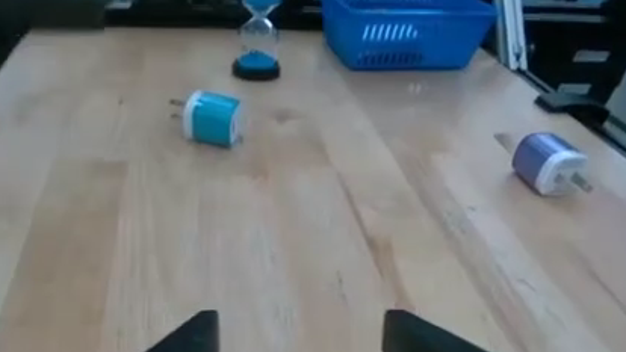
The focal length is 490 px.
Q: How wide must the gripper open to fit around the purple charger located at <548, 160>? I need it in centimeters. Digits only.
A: 4.1
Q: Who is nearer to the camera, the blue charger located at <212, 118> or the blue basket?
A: blue charger
